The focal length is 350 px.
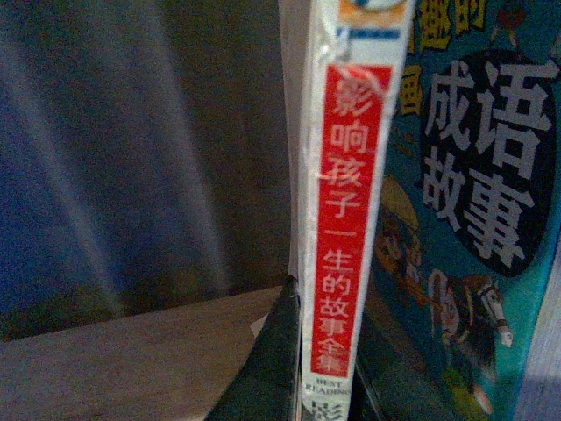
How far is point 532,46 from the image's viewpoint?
0.377ft

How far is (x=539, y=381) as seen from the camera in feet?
0.519

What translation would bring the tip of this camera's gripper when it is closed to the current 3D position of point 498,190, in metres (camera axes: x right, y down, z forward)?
(0.081, -0.031, 0.041)

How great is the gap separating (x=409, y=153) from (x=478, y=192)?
0.198ft

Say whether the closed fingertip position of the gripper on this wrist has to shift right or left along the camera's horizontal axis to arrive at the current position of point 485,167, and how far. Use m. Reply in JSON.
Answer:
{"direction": "right", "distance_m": 0.078}

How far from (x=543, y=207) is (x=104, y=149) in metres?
0.369

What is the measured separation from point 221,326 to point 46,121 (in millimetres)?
261

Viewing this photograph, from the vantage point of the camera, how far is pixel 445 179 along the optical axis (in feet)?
0.585

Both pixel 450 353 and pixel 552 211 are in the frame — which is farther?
pixel 450 353

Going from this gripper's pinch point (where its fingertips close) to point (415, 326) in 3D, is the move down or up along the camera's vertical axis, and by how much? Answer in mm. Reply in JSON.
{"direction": "down", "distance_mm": 59}

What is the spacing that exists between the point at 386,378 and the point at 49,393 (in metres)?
0.323

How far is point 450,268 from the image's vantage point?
19.2 centimetres

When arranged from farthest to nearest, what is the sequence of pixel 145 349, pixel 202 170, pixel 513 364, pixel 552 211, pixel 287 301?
pixel 202 170 > pixel 145 349 > pixel 513 364 > pixel 552 211 > pixel 287 301

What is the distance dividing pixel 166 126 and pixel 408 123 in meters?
0.251

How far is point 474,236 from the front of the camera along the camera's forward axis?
165 mm

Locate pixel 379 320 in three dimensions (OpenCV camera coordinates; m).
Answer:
(0.083, 0.087, 0.290)

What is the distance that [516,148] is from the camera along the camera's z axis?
0.129 m

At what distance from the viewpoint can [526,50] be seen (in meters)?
0.118

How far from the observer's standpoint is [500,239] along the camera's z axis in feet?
0.482

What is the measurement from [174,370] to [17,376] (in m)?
0.148

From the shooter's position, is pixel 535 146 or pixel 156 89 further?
pixel 156 89

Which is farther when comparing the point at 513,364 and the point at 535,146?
the point at 513,364

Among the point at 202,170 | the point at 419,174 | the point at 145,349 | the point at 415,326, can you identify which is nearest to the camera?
the point at 419,174

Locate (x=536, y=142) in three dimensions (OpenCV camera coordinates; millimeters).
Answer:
(89, -25, 120)

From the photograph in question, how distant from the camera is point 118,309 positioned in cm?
43.9

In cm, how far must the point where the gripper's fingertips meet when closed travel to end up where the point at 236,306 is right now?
26.6

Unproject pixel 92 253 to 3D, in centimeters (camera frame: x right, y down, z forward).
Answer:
(-22.2, 4.5, 41.1)
